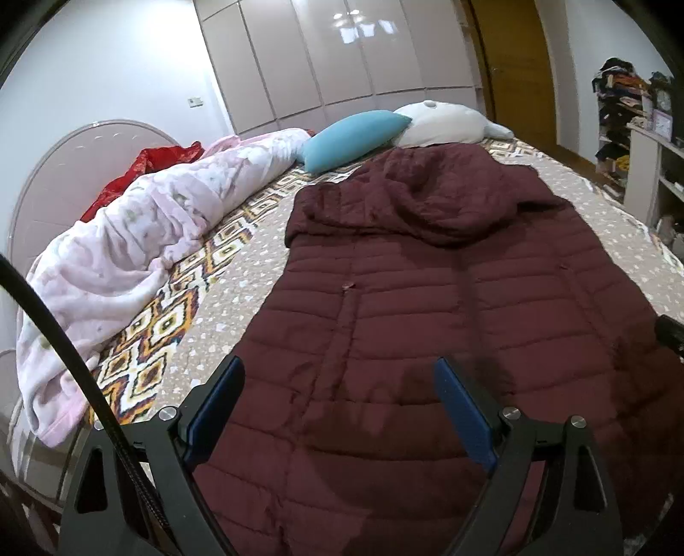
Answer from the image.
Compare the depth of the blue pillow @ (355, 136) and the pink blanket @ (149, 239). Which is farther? The blue pillow.
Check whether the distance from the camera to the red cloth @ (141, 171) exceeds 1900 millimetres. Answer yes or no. No.
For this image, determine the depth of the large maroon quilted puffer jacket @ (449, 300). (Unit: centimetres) About 25.8 centimetres.
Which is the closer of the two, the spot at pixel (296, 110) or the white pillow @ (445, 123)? The white pillow @ (445, 123).
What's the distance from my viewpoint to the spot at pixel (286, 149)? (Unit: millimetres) About 1019 millimetres.
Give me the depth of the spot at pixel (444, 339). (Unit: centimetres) About 22.6 centimetres.
